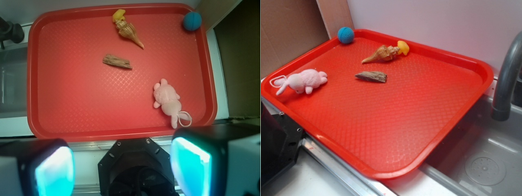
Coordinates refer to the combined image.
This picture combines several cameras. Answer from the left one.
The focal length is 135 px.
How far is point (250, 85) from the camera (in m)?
0.258
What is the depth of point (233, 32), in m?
0.274
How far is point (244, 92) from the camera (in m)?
0.275
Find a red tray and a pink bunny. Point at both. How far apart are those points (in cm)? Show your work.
Red tray: pixel (81, 102), depth ≈ 31.3 cm
Pink bunny: pixel (167, 100), depth ≈ 29.3 cm
Gap across the image ≈ 19.3 cm
Depth gap = 31.3 − 29.3 = 2.0 cm
Total distance = √(gap across the image² + depth gap²) = √(19.3² + 2.0²) = 19.4 cm
